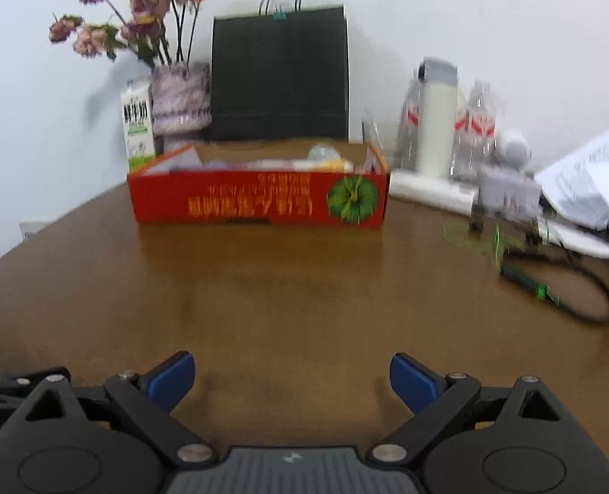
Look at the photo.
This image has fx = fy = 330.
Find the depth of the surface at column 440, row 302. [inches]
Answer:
Roughly 10.2 in from the viewpoint.
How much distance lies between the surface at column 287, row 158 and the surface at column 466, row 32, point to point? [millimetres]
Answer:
Approximately 462 mm.
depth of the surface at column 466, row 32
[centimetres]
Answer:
Its depth is about 50.8 cm.
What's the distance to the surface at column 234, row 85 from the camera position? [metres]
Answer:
0.556 m.
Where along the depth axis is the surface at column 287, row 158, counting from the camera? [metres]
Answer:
Depth: 0.576 m.
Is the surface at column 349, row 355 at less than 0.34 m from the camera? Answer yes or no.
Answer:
yes
